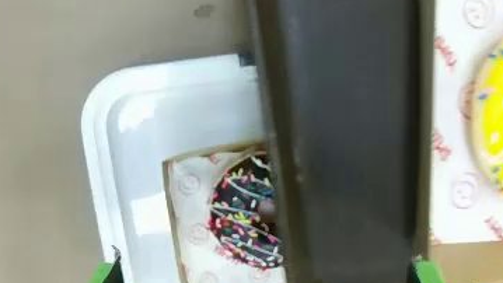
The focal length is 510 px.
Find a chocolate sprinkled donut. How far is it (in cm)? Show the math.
Location: (247, 237)
Edge pixels: (234, 164), (250, 265)
Size in the image = sqrt((250 - 234)^2 + (265 - 164)^2) = 102 px
True size ≈ 8.1 cm
Distance = focal length * true size / size in the image = 510 * 8.1 / 102 = 40.5 cm
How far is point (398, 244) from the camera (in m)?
0.28
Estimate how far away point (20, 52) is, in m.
0.38
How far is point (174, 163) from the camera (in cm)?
39.2
